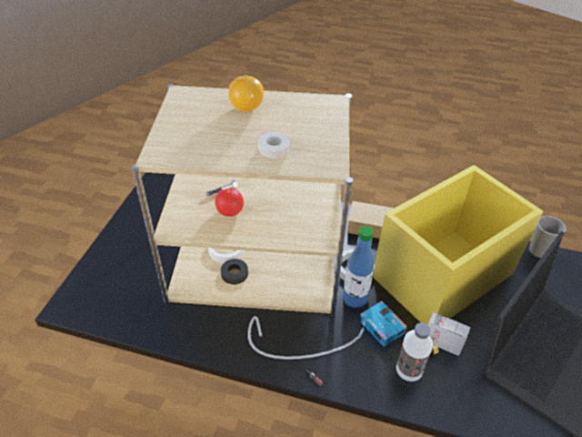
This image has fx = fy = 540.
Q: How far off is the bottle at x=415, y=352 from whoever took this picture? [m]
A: Around 1.08 m.
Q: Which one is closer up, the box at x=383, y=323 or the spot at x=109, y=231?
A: The box at x=383, y=323 is closer.
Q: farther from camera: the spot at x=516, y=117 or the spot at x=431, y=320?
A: The spot at x=516, y=117 is further.
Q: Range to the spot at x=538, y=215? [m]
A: It's about 1.22 m away.
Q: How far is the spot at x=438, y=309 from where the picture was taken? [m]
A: Close to 1.18 m.
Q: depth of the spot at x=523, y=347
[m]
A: It's about 1.21 m away.
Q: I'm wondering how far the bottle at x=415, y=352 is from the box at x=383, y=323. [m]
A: Just about 0.15 m.
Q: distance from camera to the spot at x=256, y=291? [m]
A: 1.30 m.
